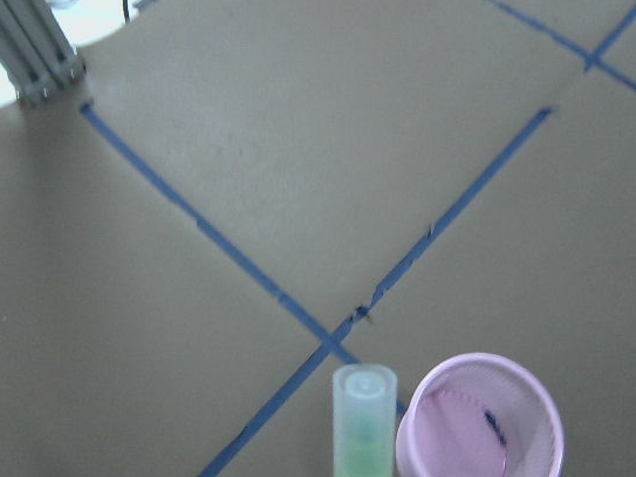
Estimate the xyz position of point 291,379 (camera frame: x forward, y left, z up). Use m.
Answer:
(0.435, 0.021, -0.112)

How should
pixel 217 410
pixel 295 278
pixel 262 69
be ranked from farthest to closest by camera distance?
1. pixel 262 69
2. pixel 295 278
3. pixel 217 410

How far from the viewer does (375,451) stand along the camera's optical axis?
143 millimetres

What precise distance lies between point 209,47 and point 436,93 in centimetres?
27.0

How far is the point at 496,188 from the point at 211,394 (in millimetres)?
319

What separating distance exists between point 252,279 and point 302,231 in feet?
0.214

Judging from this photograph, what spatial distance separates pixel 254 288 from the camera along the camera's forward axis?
0.478 metres

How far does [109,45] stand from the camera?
64.6cm

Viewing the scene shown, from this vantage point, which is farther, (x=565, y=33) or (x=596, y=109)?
(x=565, y=33)

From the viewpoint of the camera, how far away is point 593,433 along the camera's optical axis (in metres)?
0.402

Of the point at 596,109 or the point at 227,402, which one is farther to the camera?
the point at 596,109

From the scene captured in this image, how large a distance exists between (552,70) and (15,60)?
550mm

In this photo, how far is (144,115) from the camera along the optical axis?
1.931 feet

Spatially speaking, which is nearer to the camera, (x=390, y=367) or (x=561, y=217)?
(x=390, y=367)

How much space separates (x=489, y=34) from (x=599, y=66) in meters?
0.126

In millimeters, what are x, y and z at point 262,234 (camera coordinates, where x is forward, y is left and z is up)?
(506, 51, 3)

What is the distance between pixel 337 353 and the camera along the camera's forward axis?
1.457 ft

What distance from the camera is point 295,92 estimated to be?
598 millimetres

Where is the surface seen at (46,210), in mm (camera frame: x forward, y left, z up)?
(531, 263, 27)

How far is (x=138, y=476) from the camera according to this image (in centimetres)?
40.4

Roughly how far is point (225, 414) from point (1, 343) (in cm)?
20.5

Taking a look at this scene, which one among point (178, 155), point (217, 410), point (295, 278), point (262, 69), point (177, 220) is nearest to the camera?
point (217, 410)

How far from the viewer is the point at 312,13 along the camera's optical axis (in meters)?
0.665
